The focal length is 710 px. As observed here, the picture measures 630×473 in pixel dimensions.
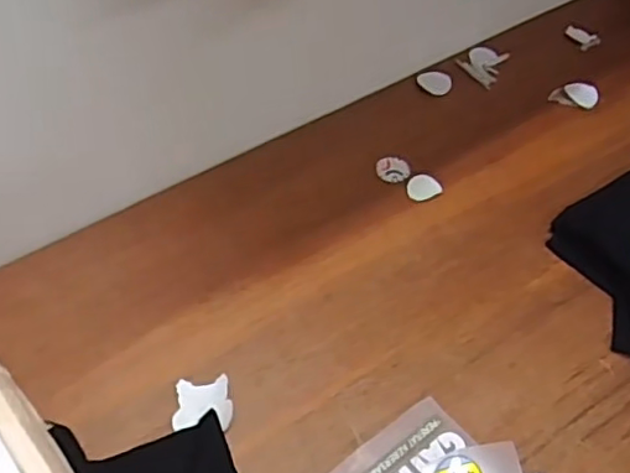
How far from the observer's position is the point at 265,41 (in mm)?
1048

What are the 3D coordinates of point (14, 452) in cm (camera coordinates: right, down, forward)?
(-26.3, 19.0, 62.3)

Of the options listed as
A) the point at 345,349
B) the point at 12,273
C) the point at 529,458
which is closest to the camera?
the point at 529,458

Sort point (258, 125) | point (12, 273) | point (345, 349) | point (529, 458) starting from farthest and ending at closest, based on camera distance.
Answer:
point (258, 125), point (12, 273), point (345, 349), point (529, 458)

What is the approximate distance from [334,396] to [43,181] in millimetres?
494

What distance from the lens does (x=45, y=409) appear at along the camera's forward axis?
0.826 m

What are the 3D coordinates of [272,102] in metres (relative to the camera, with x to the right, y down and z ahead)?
(-0.063, -0.204, 1.096)

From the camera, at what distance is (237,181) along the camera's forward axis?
3.520 ft

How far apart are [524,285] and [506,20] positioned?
0.650 m

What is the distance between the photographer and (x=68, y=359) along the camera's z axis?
0.875 m

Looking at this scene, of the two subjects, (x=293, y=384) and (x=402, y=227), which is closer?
(x=293, y=384)

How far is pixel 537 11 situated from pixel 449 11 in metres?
0.247

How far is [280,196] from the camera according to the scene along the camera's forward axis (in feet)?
3.456

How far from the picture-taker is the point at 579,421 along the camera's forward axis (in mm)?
856

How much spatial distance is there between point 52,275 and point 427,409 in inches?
21.19

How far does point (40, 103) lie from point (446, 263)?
581mm

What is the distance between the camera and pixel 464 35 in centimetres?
135.9

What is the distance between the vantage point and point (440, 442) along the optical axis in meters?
0.824

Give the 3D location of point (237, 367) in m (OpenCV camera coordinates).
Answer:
(-0.098, 0.165, 0.890)

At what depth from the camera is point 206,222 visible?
40.52 inches

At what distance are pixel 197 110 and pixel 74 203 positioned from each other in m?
0.219
